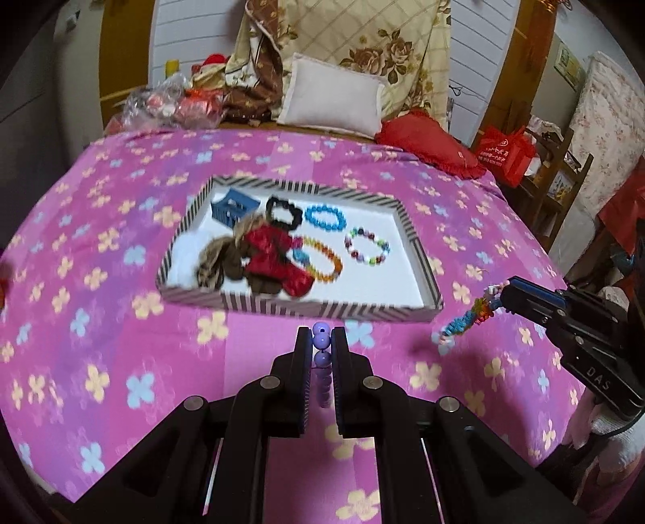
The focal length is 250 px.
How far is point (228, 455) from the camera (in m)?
0.047
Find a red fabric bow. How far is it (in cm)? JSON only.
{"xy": [272, 242], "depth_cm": 29.7}
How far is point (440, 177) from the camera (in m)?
0.655
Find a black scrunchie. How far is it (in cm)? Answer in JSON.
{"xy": [274, 200], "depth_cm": 37.3}
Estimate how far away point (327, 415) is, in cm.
20.6
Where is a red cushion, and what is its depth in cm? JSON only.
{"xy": [415, 132], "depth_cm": 76.1}
